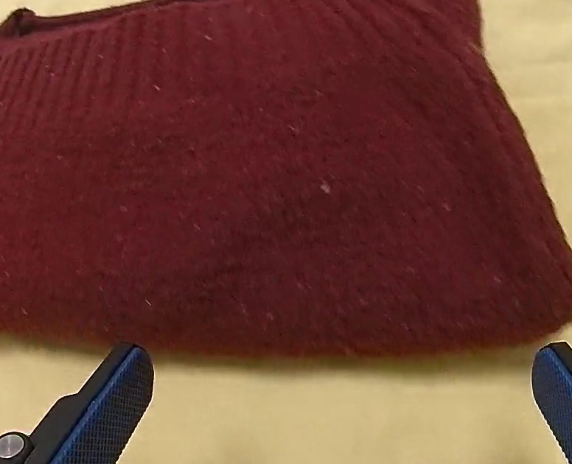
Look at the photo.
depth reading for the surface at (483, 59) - 18.3 cm
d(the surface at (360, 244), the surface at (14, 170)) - 18.8 cm
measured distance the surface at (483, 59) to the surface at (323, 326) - 13.9 cm
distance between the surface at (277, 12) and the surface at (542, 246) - 17.8 cm
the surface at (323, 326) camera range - 17.2 cm
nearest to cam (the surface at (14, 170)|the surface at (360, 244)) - the surface at (360, 244)
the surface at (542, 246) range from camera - 14.7 cm
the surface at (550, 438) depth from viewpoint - 15.3 cm
